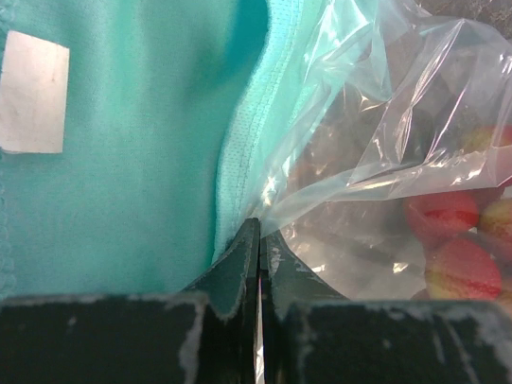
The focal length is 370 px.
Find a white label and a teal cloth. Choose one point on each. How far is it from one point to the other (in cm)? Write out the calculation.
White label: at (33, 86), depth: about 9.7 cm
Teal cloth: at (182, 39), depth: about 11.7 cm
Offset in the image plane: about 4.0 cm
Depth offset = 11.7 - 9.7 = 2.0 cm
Total distance = sqrt(offset in the image plane^2 + depth offset^2) = sqrt(4.0^2 + 2.0^2) = 4.5 cm
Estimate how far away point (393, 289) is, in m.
0.198
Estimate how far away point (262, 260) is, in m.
0.103
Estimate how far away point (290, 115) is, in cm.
14.3
